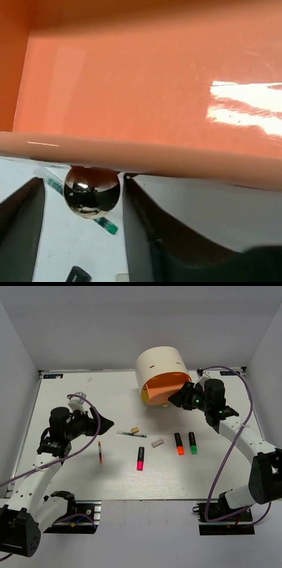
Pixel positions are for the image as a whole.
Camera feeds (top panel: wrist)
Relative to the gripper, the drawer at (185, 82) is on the right.
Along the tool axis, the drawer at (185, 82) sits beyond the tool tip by 3.9 centimetres.
